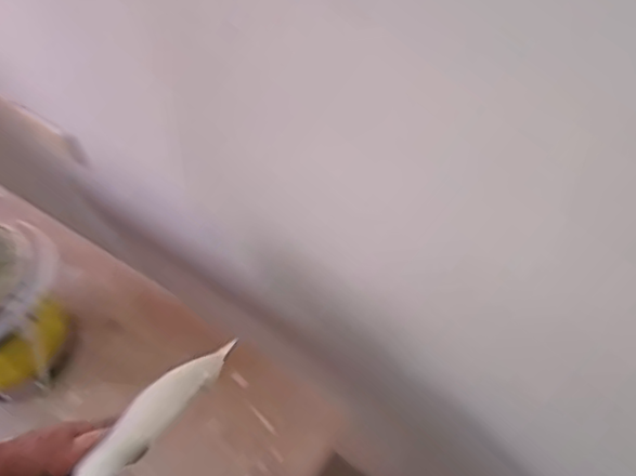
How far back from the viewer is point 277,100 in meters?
1.611

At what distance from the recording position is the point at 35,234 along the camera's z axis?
2.711ft

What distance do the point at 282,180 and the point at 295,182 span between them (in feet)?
0.118

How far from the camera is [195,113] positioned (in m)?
1.654

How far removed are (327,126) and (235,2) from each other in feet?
1.172

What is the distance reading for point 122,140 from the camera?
1.603 m

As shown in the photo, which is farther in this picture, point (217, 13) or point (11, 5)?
point (217, 13)

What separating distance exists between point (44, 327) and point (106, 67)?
735 millimetres

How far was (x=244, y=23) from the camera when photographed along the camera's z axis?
149.6 centimetres

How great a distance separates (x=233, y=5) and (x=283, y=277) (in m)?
0.616

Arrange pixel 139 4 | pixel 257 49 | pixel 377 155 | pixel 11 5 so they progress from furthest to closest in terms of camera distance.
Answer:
pixel 377 155
pixel 257 49
pixel 139 4
pixel 11 5

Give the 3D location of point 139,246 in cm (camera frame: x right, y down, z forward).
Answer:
(-47.6, 2.2, 180.6)

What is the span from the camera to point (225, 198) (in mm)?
1802

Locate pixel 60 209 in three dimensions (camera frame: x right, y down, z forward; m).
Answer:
(-0.611, -0.068, 1.602)

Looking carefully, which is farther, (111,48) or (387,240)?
(387,240)

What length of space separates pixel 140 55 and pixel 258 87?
278 mm

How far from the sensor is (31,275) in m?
0.789

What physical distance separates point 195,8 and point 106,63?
0.222 metres

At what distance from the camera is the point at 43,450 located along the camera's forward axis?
13.54 inches

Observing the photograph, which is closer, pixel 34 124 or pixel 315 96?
pixel 34 124

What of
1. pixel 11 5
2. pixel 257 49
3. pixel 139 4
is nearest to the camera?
pixel 11 5

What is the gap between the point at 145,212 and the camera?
177.0cm

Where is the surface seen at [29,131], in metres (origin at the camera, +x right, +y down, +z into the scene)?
(-0.607, -0.225, 1.424)
